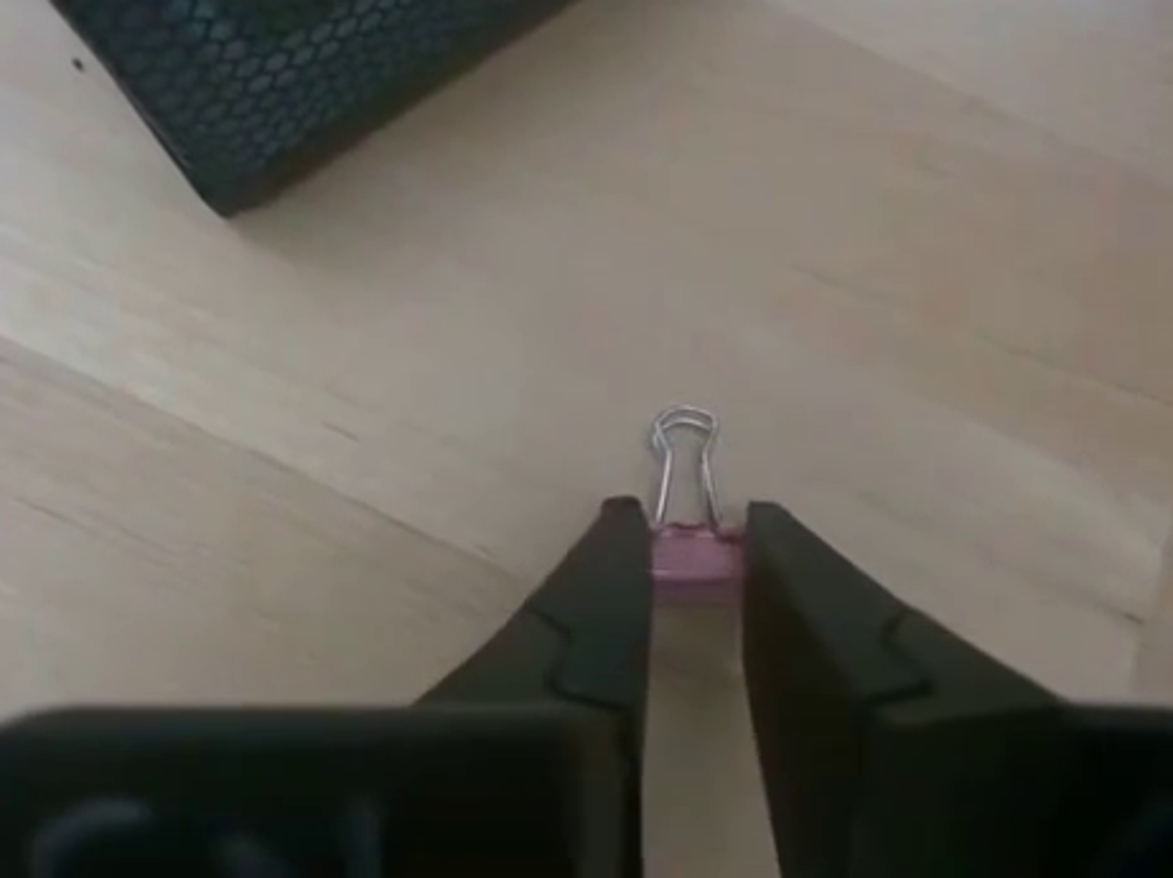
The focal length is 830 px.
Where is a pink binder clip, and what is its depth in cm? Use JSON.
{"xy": [695, 548], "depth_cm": 10.8}
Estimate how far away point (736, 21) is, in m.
0.13
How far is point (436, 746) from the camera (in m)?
0.03
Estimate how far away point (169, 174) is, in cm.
11.6
